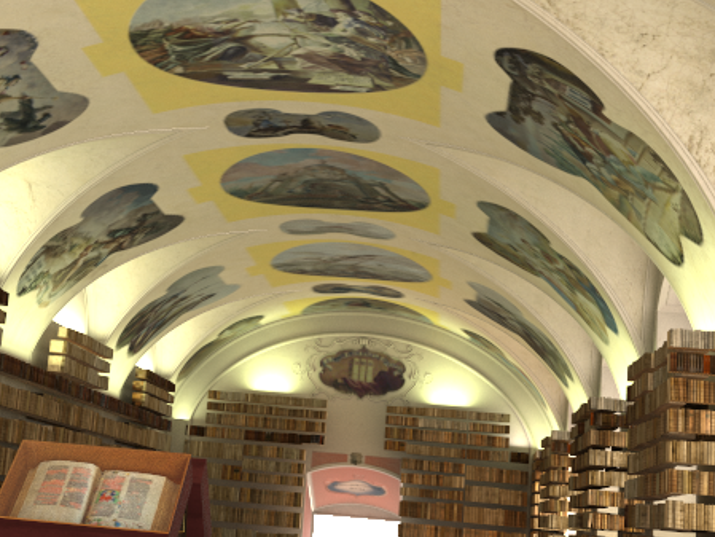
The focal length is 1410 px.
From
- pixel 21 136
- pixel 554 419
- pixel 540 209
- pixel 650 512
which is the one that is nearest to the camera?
pixel 650 512

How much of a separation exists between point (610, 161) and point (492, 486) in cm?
2389

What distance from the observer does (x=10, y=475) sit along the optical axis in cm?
986

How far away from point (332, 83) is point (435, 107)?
1468 millimetres

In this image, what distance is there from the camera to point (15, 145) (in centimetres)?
1975

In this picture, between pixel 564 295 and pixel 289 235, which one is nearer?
pixel 564 295

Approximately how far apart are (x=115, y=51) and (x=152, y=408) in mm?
19270

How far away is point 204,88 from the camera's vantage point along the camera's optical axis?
19.9m

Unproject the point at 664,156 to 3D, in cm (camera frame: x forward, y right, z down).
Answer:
(1565, 333, -122)

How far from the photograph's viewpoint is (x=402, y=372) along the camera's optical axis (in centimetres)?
4078

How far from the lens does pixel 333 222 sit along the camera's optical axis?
95.2ft

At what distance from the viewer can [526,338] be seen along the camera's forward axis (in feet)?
111

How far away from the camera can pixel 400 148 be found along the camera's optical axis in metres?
22.3

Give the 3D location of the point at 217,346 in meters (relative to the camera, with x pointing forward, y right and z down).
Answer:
(40.89, -4.06, 2.25)

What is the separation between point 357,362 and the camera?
40913 millimetres

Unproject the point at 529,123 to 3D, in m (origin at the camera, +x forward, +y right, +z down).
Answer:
(18.23, 2.19, -1.86)

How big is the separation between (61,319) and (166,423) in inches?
371

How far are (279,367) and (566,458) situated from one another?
41.3ft

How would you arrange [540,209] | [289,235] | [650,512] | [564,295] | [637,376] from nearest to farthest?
[650,512]
[637,376]
[540,209]
[564,295]
[289,235]

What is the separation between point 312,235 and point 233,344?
11.5m

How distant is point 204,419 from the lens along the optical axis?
4084 centimetres

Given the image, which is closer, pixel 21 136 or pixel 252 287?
pixel 21 136

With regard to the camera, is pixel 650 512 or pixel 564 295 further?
pixel 564 295
